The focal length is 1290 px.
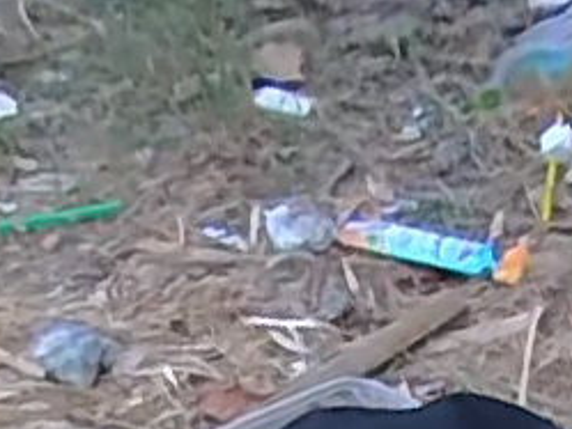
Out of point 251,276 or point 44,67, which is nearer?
point 251,276

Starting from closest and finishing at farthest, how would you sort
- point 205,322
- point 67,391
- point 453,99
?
1. point 67,391
2. point 205,322
3. point 453,99

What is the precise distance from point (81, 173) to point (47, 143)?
10.7 centimetres

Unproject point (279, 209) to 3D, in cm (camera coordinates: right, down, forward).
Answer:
(-0.5, -0.3, 94.2)

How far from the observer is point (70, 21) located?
4.799 ft

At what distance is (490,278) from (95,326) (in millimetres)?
266

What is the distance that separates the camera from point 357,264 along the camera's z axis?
89.4 cm

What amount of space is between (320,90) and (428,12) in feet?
0.68

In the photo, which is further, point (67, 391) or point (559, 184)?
point (559, 184)

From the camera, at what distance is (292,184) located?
3.378 feet

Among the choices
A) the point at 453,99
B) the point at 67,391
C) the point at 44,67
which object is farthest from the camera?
the point at 44,67

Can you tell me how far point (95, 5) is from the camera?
149.4 cm

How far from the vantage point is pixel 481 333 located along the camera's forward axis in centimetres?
82.5

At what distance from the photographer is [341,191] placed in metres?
1.02

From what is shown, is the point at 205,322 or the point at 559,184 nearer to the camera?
the point at 205,322

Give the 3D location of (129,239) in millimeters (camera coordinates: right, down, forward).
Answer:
(-115, 19, 980)

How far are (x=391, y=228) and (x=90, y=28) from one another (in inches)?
23.68

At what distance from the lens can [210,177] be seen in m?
1.06

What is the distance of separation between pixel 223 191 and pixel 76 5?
535 mm

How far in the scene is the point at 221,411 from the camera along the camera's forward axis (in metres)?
0.76

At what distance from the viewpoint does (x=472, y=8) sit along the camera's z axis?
134.7 cm

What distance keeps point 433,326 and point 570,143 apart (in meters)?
0.27

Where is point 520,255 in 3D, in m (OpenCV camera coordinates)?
(0.164, 0.029, 0.897)
